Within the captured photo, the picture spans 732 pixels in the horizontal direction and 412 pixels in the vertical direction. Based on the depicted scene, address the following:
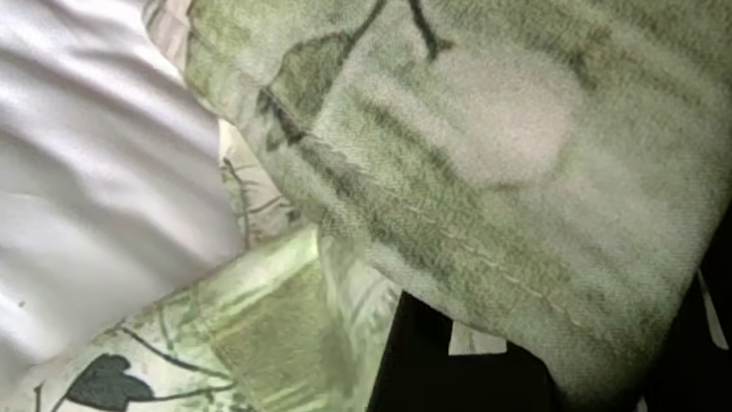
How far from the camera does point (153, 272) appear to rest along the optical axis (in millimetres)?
365

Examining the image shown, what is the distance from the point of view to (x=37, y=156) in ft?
1.24

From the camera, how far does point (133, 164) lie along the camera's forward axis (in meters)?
0.39

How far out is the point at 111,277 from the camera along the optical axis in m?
0.36

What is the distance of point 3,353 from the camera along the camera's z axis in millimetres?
337

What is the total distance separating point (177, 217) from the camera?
1.237 feet

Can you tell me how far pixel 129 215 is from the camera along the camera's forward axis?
37.6 centimetres

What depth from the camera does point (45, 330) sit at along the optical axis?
1.133ft

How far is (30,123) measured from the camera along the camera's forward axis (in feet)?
1.26
